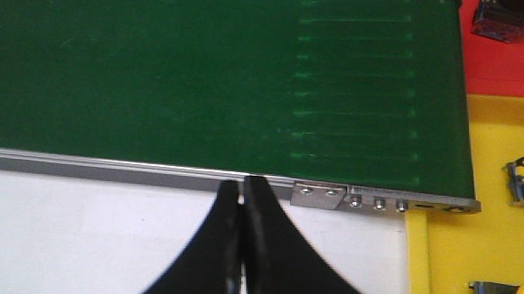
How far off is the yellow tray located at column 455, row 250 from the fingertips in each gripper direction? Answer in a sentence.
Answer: I'd say 15.0cm to the right, 14.9cm down and 16.5cm forward.
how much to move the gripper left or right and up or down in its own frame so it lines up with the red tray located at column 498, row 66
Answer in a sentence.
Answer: The alignment correction needed for the red tray located at column 498, row 66 in the gripper frame is 21.2cm to the right and 4.2cm down.
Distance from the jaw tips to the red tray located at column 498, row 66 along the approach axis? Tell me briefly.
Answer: 26.6cm along the approach axis.
